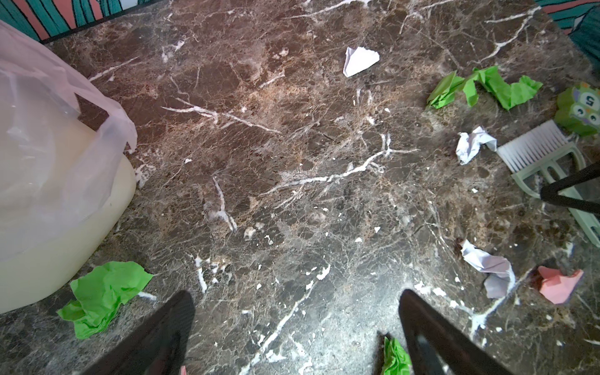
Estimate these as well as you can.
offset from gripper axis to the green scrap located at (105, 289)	20 centimeters to the left, 11 centimeters down
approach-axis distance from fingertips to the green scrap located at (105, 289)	9 centimeters
